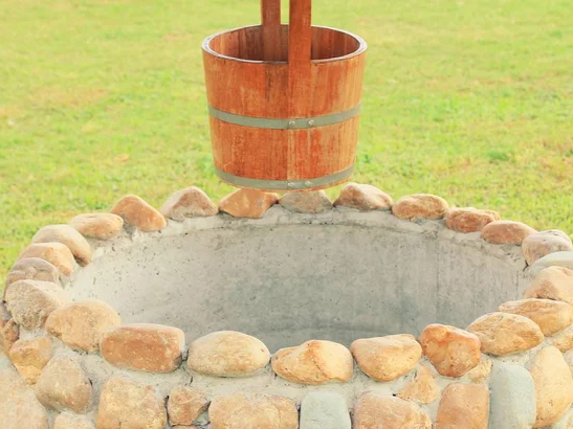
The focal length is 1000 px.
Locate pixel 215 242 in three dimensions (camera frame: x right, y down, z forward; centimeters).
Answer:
(-27, 11, 382)

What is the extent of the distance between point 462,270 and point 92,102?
499 cm

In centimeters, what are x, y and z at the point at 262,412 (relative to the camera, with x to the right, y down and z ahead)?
(-6, 53, 265)

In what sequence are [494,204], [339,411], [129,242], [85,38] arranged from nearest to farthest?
[339,411], [129,242], [494,204], [85,38]

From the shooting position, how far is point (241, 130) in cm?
293

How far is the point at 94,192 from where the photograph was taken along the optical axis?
6352 millimetres

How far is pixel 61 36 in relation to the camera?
9757mm

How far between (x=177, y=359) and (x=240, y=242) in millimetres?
1138

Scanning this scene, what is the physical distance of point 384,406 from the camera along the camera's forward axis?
2.66 metres

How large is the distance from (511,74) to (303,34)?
6.04m

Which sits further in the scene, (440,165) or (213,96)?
(440,165)

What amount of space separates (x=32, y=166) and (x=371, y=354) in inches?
180

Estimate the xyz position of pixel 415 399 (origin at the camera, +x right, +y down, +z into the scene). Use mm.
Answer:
(351, 504, 2715)

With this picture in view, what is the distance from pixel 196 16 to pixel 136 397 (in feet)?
26.5

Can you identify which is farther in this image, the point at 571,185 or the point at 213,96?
the point at 571,185

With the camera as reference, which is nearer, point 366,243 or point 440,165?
point 366,243

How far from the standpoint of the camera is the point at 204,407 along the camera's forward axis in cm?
272

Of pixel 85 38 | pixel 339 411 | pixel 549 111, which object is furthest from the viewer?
pixel 85 38

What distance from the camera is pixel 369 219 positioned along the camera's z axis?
380cm

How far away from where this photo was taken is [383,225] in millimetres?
3780

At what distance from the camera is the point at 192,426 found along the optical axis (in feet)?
8.92

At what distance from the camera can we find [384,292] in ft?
12.7

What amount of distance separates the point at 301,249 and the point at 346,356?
46.2 inches
